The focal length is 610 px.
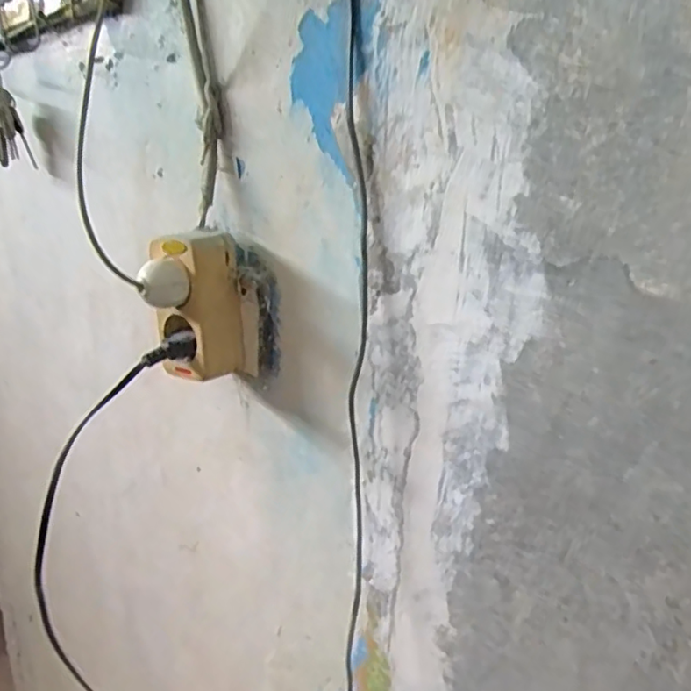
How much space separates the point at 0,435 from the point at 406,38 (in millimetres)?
869

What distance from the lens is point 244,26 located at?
1.413 ft

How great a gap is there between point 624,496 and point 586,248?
0.452 feet

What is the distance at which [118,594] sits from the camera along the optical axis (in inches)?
28.56

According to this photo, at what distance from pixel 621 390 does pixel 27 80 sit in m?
0.657

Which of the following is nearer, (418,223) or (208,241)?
(418,223)

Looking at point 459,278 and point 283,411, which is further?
point 283,411

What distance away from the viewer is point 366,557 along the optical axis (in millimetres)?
463

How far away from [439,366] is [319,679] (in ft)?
1.065

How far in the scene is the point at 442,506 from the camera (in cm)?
41.7

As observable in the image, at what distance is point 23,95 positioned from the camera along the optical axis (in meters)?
0.653

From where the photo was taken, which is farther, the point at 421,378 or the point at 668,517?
the point at 421,378

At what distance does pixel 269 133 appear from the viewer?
1.420 feet

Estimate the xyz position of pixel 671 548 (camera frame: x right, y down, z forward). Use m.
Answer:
(0.173, 0.108, 0.335)

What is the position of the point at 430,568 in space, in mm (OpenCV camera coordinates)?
(59, 158, 436)

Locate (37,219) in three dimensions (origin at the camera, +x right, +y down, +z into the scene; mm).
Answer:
(-355, -145, 678)

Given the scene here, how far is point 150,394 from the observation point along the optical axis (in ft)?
1.905

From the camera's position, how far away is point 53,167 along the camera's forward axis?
62.8cm

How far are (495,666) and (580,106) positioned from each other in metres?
0.358

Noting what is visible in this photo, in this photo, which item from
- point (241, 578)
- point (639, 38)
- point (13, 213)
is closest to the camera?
point (639, 38)

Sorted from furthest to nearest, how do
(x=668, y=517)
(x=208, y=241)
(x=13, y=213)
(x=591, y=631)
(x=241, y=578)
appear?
(x=13, y=213), (x=241, y=578), (x=208, y=241), (x=591, y=631), (x=668, y=517)

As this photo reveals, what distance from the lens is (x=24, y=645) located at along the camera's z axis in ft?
3.286

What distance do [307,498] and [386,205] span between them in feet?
0.795
